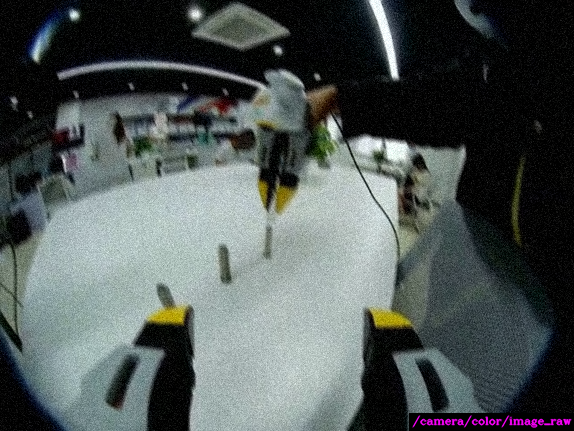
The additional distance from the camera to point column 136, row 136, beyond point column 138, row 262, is 336.0 cm.
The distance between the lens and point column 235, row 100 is 550.9 cm.
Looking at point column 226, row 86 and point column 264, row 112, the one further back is point column 226, row 86.
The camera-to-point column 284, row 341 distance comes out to 18.2 cm.
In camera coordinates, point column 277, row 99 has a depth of 18.6 cm.
